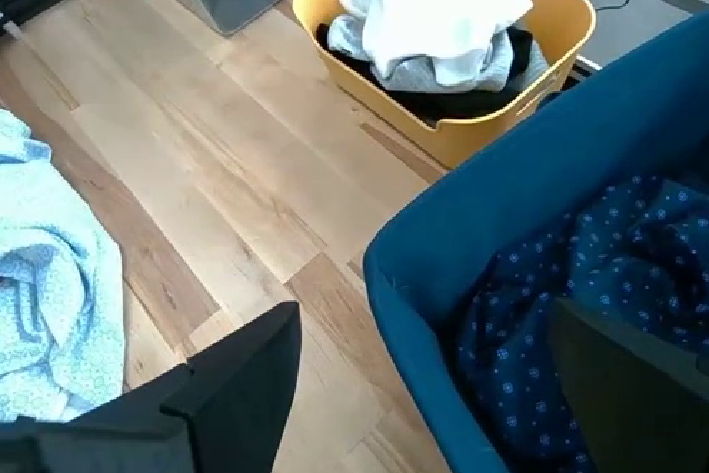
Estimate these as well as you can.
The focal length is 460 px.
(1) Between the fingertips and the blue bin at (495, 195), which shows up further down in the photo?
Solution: The fingertips.
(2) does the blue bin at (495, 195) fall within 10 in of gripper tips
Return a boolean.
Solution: True
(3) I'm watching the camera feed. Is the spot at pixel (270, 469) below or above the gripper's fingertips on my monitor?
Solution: Below.
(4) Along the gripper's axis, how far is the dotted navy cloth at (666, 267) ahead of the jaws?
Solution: Approx. 4.1 in.
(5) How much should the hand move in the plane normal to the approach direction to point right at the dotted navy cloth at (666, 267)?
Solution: Right by 4.7 in, down by 1.3 in.
